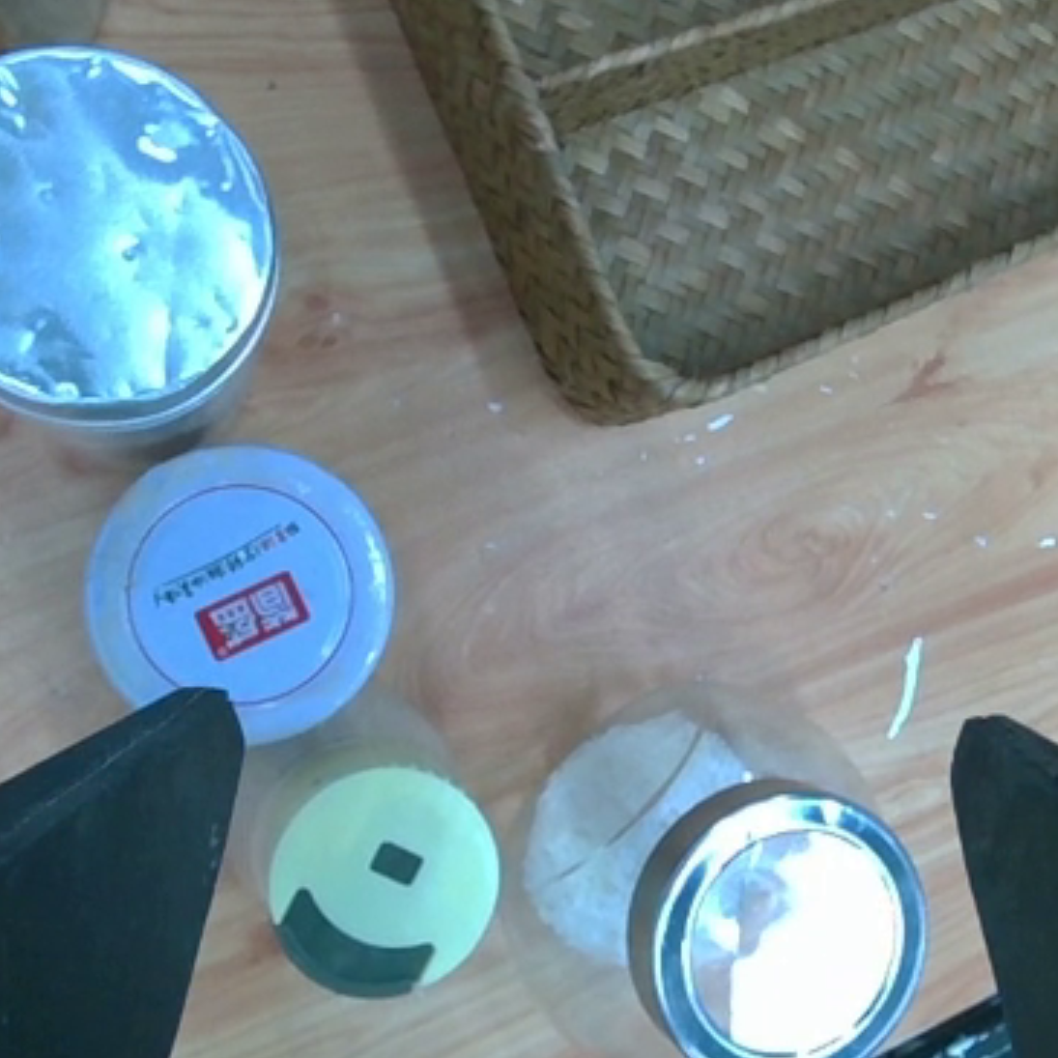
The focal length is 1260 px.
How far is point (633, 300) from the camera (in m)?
0.38
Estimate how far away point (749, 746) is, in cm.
32.7
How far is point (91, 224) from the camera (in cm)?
19.1
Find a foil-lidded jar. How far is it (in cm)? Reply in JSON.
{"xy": [79, 207], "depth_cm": 19.0}
